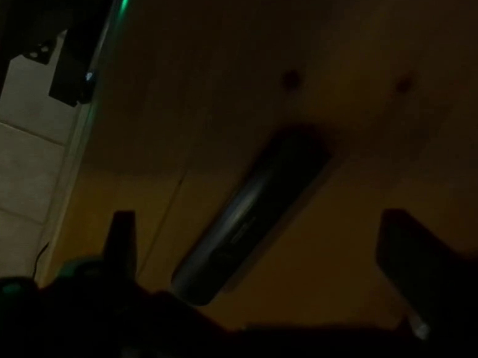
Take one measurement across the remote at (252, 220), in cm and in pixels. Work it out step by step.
Actual span ≈ 4.0 cm
Edges: (227, 201), (268, 233)
Span in the image = √((268 - 227)² + (233 - 201)²) = 52 px
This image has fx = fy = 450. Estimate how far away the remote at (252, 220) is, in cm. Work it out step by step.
Distance = focal length × actual span / span in the image = 450 × 4.0 / 52 = 34.6 cm
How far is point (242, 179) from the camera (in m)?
0.356
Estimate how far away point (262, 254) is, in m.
0.391
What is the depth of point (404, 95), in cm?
31.3
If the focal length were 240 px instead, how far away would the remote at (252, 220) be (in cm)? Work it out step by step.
Distance = focal length × actual span / span in the image = 240 × 4.0 / 52 = 18.5 cm
